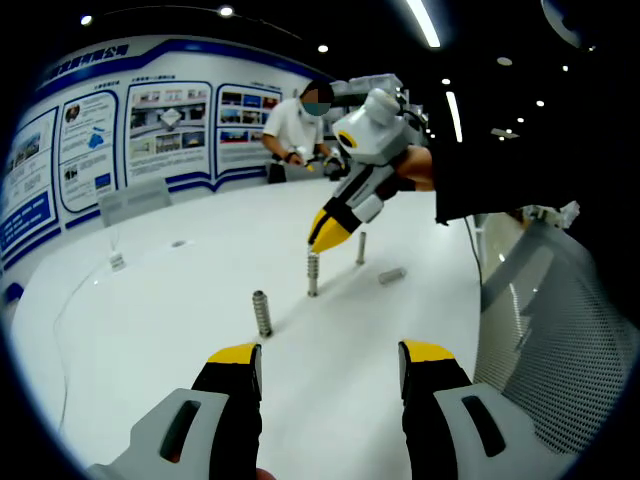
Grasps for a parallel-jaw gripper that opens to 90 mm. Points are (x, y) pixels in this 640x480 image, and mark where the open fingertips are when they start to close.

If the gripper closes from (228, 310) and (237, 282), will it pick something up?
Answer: No

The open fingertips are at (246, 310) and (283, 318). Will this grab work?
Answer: Yes

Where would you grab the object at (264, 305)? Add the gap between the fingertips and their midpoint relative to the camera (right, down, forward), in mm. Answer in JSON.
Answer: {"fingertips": [[251, 325], [273, 308]], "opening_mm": 35, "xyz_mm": [-67, 75, 210]}

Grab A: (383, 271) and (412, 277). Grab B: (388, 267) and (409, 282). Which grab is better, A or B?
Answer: B

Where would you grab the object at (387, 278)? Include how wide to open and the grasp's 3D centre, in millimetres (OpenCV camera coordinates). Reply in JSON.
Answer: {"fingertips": [[383, 270], [405, 283]], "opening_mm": 50, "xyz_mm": [114, 52, 340]}

